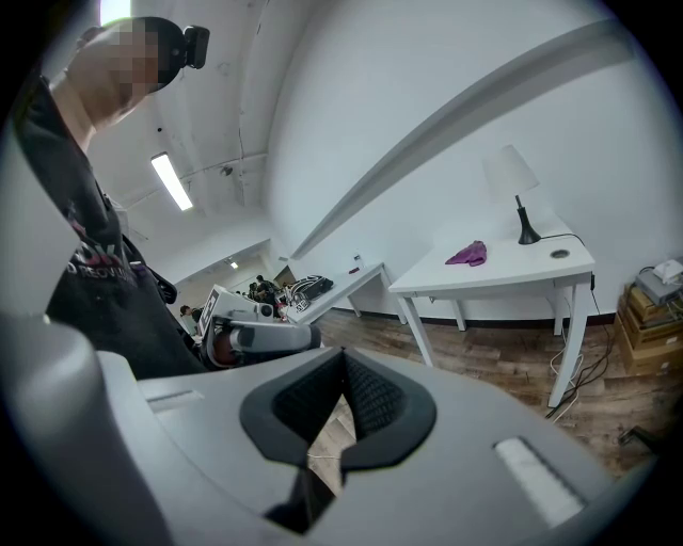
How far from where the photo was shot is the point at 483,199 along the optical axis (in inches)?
27.82

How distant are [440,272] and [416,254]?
0.630 meters

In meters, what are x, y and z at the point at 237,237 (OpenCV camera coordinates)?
(-2.346, -0.684, 3.099)

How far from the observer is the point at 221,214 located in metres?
2.975

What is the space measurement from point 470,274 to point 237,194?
403.7 centimetres

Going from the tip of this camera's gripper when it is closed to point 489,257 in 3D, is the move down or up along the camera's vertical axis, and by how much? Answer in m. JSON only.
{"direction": "up", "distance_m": 0.097}

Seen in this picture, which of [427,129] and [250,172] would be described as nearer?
[427,129]

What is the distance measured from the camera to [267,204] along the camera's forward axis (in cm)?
314.4

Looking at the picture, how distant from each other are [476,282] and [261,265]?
5.237 metres

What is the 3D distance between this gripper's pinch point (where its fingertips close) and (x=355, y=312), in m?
2.350

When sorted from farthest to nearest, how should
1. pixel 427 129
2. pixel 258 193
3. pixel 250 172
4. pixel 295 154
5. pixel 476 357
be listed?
1. pixel 258 193
2. pixel 250 172
3. pixel 295 154
4. pixel 476 357
5. pixel 427 129

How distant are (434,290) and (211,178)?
11.329 ft

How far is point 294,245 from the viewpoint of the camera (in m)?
2.891

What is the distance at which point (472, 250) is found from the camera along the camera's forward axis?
586 millimetres

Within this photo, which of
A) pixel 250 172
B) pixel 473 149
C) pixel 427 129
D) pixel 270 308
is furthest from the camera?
pixel 250 172

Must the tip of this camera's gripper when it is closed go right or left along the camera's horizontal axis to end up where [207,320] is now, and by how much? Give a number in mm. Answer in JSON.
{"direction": "left", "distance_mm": 163}

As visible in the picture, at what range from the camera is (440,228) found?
100.2 centimetres

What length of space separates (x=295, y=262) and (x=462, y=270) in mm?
3413

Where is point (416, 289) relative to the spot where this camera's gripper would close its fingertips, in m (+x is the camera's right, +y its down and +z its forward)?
(0.318, 0.038, 0.556)

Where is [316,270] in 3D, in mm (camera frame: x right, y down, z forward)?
(-535, 32, 2968)

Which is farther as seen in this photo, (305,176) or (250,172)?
(250,172)

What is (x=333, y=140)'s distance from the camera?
1.147m

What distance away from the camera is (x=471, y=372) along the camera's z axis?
0.753m

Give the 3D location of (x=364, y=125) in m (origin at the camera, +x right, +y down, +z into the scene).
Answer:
(0.132, -0.986, 0.887)

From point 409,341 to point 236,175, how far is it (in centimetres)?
360.9

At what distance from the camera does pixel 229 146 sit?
1697 mm

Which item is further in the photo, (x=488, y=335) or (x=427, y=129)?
(x=488, y=335)
